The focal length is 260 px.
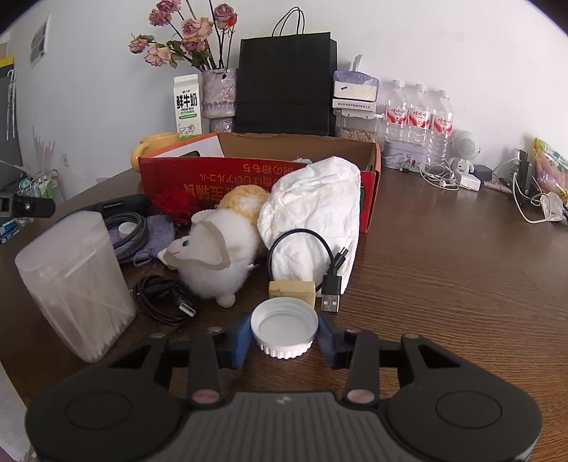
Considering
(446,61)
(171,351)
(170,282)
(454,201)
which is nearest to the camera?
(171,351)

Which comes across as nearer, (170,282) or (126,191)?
(170,282)

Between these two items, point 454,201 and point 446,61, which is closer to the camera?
point 454,201

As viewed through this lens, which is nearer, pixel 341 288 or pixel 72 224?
pixel 72 224

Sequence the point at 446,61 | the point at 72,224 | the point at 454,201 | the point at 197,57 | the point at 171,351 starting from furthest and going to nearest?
the point at 197,57, the point at 446,61, the point at 454,201, the point at 72,224, the point at 171,351

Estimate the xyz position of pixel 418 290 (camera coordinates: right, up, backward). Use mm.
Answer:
(115, -29, -207)

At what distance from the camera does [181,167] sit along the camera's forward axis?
30.7 centimetres

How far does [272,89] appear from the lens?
573 millimetres

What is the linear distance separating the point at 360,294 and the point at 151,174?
315 millimetres

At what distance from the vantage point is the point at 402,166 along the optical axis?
0.543 metres

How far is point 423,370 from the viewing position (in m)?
0.064

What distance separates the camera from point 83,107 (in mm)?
906

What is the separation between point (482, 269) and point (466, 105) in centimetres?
57.1

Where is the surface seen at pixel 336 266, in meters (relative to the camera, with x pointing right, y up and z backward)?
(0.037, -0.007, -0.189)

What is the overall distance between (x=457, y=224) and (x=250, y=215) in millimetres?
299

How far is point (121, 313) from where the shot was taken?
0.511 feet

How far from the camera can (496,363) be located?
0.134 metres

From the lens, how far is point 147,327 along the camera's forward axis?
0.168 metres

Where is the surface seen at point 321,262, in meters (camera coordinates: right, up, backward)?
(0.027, -0.005, -0.195)

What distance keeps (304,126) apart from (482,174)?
1.616ft

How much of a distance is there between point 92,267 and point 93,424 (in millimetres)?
117

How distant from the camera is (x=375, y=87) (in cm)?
48.0

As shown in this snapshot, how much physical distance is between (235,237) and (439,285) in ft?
0.597
